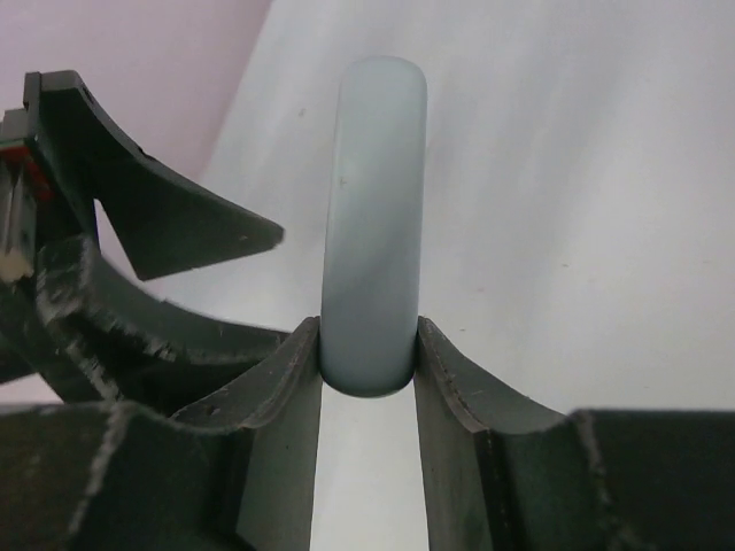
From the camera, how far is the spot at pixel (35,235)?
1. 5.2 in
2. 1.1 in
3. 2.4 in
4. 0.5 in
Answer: 1
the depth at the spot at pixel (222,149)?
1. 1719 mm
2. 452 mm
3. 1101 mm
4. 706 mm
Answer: 2
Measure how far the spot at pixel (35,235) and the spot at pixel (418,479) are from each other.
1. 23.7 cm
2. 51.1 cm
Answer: 1
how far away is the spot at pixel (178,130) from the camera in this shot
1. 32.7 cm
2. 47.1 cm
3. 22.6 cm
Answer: 2
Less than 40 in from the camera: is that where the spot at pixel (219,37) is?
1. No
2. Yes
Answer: 2
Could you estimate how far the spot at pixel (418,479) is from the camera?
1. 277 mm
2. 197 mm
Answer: 1
